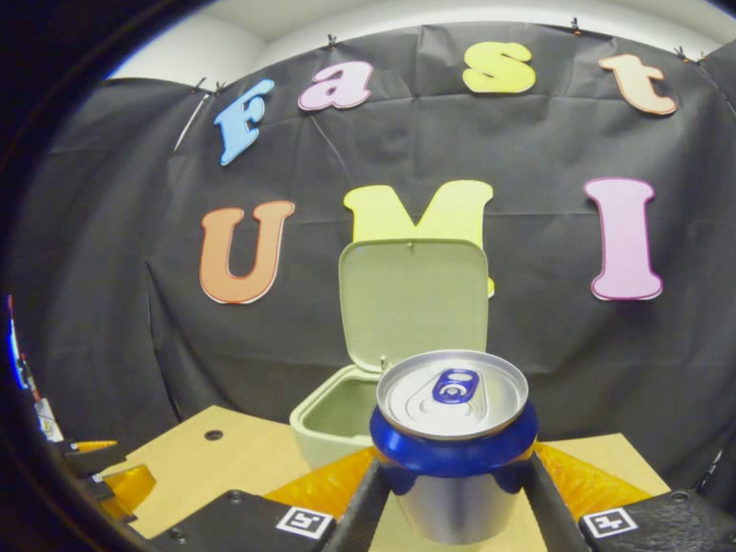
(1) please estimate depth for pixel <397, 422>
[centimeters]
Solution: 8.7 centimeters
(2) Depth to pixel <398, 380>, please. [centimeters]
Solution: 10.7 centimeters
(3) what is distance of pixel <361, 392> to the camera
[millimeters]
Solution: 391 millimeters
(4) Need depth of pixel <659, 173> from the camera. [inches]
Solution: 15.4 inches
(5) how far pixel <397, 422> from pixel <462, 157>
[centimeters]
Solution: 68.1 centimeters
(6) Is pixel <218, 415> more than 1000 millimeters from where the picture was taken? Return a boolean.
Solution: False
